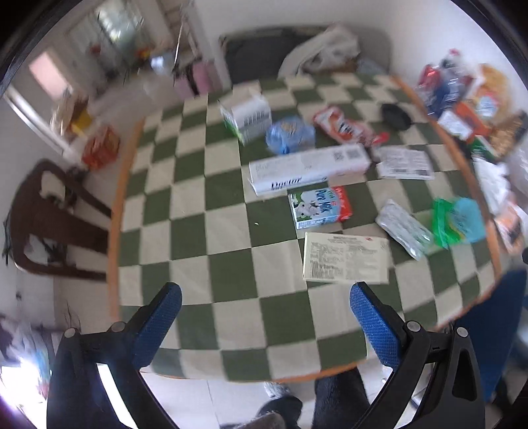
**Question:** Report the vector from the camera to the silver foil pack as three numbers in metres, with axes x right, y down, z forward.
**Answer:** (0.229, 0.011, 0.279)

